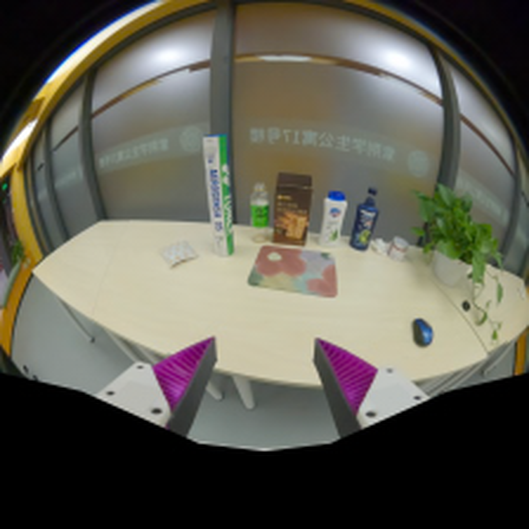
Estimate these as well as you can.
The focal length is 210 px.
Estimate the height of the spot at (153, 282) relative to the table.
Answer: Its height is 0 millimetres.
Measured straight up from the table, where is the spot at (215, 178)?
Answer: It's 267 millimetres up.
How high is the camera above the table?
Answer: The camera is at 409 millimetres.
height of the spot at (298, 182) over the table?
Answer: It's 232 millimetres up.
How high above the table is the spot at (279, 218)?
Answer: Its height is 107 millimetres.
